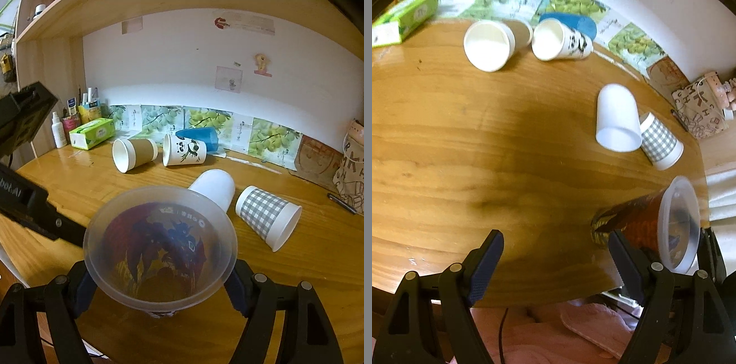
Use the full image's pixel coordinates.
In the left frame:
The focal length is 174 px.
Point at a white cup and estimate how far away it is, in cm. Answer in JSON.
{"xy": [214, 186], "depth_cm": 23.0}
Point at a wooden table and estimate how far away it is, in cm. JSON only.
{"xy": [69, 179], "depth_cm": 35.6}
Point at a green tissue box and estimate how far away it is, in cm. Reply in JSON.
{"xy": [93, 132], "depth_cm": 46.7}
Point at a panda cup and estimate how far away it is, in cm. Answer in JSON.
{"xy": [184, 152], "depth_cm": 34.3}
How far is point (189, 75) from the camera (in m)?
0.407
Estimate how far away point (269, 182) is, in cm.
33.1
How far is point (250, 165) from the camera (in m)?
0.389
